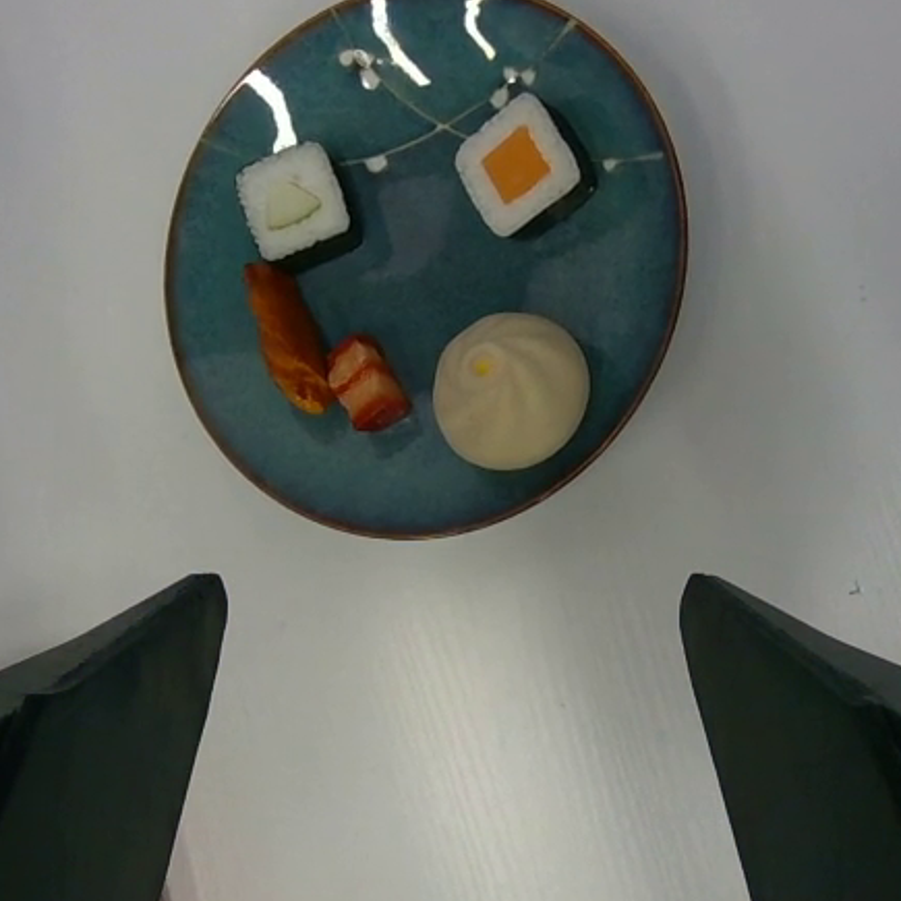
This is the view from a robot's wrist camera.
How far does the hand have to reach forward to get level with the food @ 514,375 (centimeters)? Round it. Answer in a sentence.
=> In the gripper's forward direction, the gap from the tips to the food @ 514,375 measures 13 cm.
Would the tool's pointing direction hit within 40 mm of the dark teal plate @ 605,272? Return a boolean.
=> False
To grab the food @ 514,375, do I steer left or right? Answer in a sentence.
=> To grasp the food @ 514,375, the jaws have to slide right.
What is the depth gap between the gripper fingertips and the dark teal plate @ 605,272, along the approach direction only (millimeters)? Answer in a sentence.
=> Only counting the approach direction, the dark teal plate @ 605,272 is forward of the fingertip plane by 175 mm.
